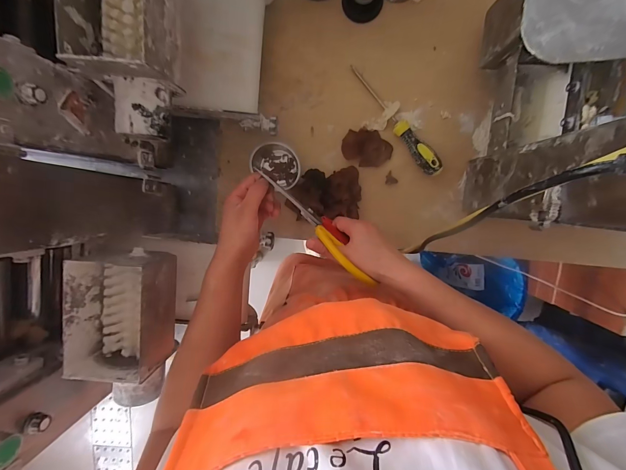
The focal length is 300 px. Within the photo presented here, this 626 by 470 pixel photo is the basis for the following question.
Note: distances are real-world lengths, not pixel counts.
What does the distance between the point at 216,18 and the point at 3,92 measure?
29.2 cm

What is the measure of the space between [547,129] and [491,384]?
1.306 ft

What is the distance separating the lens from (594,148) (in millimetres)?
248

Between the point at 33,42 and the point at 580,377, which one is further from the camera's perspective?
the point at 33,42

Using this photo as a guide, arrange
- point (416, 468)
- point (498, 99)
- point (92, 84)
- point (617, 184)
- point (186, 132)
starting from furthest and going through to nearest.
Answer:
point (186, 132) > point (498, 99) > point (92, 84) > point (617, 184) > point (416, 468)

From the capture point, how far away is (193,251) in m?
0.465

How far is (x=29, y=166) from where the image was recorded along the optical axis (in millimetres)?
281

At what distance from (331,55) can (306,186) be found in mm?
220

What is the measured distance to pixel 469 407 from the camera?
0.169 m

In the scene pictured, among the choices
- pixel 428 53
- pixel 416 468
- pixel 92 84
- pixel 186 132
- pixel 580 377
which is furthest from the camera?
pixel 186 132

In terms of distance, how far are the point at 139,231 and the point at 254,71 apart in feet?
0.983

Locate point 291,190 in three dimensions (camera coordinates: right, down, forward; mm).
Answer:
(-35, -75, 495)

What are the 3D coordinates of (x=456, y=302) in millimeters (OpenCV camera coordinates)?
(158, 75, 326)

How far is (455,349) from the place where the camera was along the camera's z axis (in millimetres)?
245

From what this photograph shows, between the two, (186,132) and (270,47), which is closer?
(270,47)

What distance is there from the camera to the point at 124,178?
40.6 cm

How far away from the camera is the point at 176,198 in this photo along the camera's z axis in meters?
0.552

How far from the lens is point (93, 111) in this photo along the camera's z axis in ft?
1.158

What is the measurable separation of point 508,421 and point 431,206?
1.253ft

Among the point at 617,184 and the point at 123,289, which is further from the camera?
the point at 123,289

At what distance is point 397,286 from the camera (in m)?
0.348

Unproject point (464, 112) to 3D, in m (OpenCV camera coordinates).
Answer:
(0.250, -0.203, 0.489)

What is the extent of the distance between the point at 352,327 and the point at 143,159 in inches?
16.04
